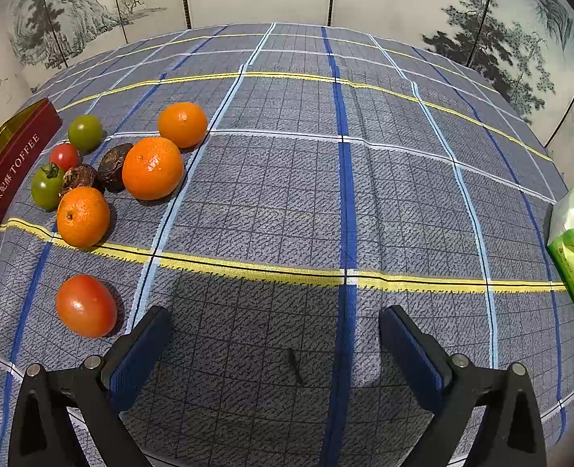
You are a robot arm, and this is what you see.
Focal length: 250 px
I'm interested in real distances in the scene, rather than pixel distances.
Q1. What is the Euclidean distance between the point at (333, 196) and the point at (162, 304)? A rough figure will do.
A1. 11 cm

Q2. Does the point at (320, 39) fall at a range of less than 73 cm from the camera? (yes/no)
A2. yes

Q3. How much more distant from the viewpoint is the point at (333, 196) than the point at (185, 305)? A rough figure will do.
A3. 4 cm

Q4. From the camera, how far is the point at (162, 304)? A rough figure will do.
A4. 11 cm

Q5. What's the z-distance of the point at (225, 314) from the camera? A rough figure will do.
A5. 11 cm

